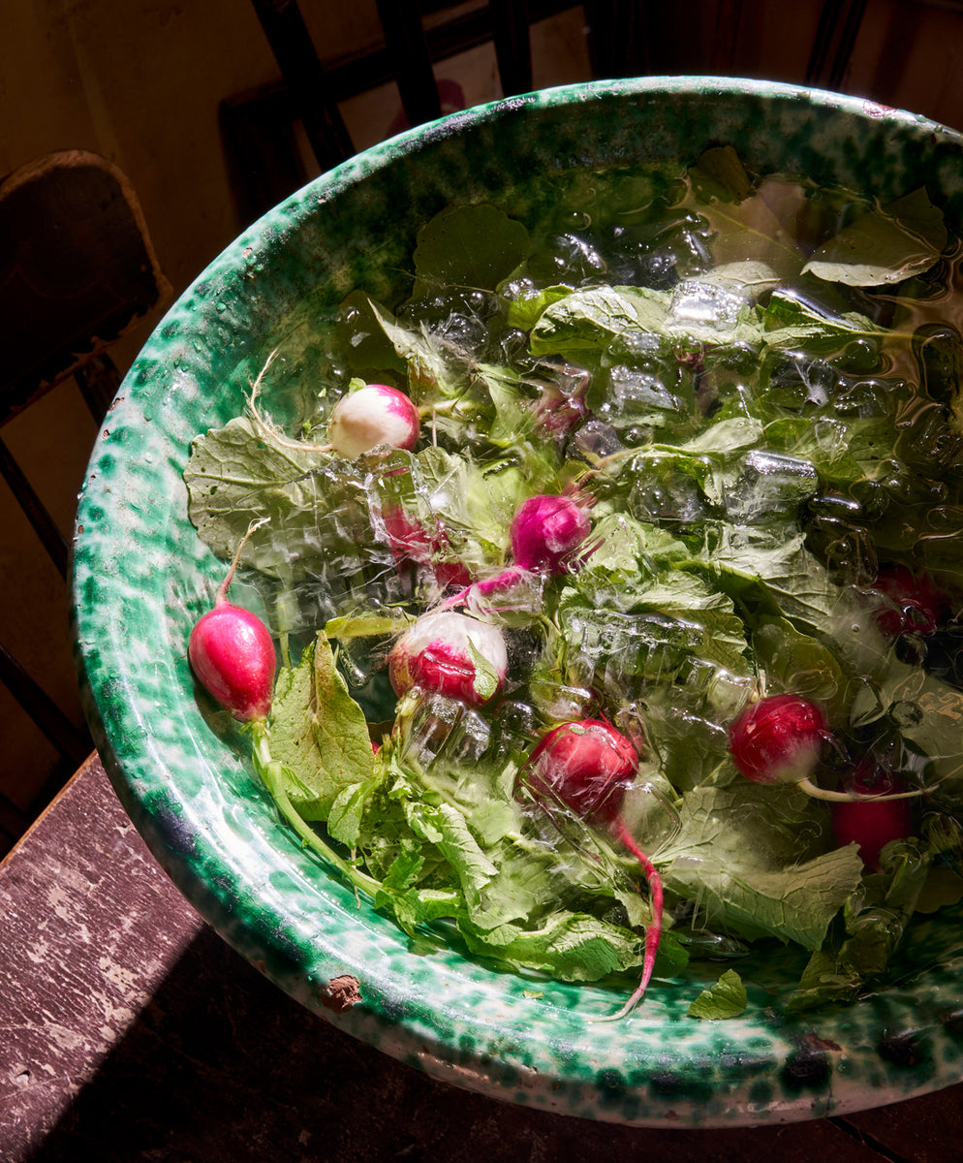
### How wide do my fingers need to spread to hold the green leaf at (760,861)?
5.2 centimetres

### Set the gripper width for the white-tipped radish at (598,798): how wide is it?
2.9 centimetres

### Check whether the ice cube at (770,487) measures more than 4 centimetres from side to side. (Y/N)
N

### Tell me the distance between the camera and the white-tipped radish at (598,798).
41.0 centimetres

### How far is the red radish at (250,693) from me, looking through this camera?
42.6 centimetres

